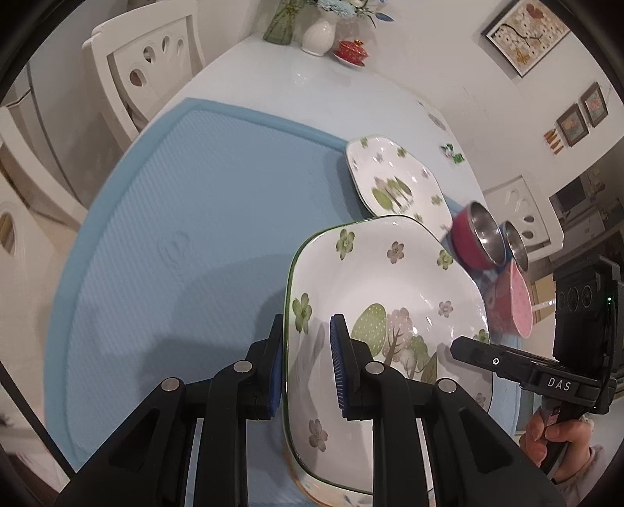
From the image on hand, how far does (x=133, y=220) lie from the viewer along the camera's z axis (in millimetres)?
189

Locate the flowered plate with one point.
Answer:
(384, 312)

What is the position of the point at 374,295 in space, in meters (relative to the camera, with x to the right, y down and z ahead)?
(0.043, 0.022, 0.152)

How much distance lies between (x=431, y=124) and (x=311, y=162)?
0.554 meters

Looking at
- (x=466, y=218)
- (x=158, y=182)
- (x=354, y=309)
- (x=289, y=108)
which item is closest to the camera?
(x=354, y=309)

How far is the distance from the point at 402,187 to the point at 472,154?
0.833 meters

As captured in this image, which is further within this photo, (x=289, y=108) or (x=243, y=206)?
(x=289, y=108)

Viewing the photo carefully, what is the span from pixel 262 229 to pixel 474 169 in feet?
3.190

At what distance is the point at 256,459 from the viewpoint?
0.152m

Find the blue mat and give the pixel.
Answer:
[194, 218]

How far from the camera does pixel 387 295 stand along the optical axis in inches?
6.24

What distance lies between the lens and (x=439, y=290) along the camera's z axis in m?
0.178

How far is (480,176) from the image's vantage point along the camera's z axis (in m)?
0.745

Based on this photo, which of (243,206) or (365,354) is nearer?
(365,354)

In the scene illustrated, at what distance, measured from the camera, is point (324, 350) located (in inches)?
4.83

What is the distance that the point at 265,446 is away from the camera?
16.0cm

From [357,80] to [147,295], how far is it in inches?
27.57

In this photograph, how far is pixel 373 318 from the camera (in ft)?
0.483

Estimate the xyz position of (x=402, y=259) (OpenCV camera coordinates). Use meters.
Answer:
(0.068, -0.001, 0.165)
